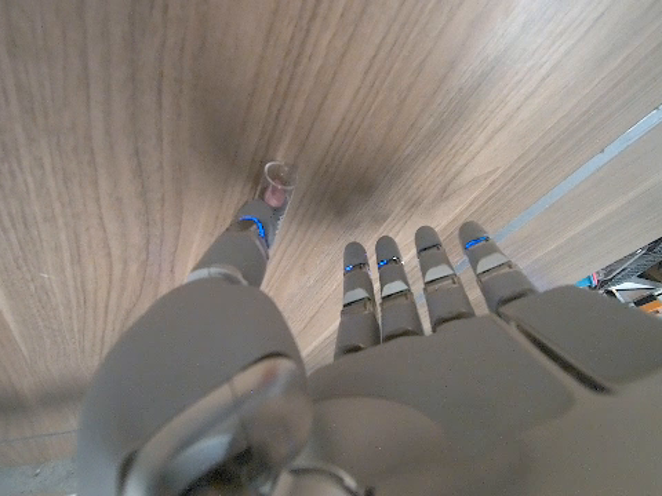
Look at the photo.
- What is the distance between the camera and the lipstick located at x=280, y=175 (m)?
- From the lens, the lipstick located at x=280, y=175 is about 0.165 m away.
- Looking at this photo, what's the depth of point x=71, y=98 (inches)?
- Point x=71, y=98 has a depth from the camera of 4.6 in.
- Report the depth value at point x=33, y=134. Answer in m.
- Seen from the camera, point x=33, y=134 lies at a depth of 0.122 m.
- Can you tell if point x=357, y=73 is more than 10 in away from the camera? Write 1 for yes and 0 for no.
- 0
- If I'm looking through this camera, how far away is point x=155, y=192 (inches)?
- From where the picture was taken, point x=155, y=192 is about 6.2 in away.
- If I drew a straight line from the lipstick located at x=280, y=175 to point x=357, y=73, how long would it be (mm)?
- The estimated distance from point x=357, y=73 to the lipstick located at x=280, y=175 is 59 mm.
